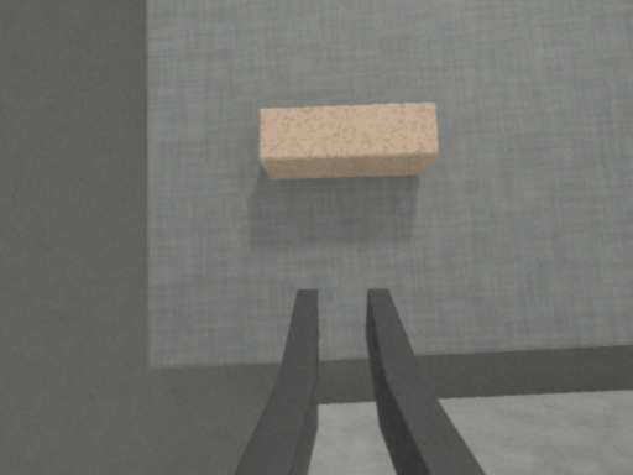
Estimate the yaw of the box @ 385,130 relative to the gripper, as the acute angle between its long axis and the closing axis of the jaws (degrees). 1°.
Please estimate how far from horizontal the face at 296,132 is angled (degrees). 0°.
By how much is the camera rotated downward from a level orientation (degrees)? 83°.
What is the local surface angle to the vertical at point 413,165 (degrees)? 0°.
